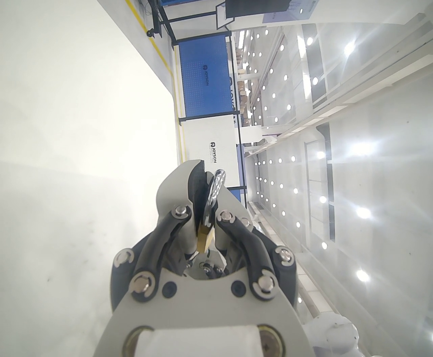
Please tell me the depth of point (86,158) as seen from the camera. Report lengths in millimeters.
Approximately 237 millimeters.

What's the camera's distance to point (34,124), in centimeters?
I'd say 16.5 centimeters.

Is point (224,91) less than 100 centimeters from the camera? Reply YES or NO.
NO

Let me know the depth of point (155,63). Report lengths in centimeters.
It's roughly 223.9 centimeters from the lens.

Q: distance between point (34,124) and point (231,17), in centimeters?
About 286.5 centimeters apart.

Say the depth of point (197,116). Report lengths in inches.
The camera is 122.6 inches from point (197,116).

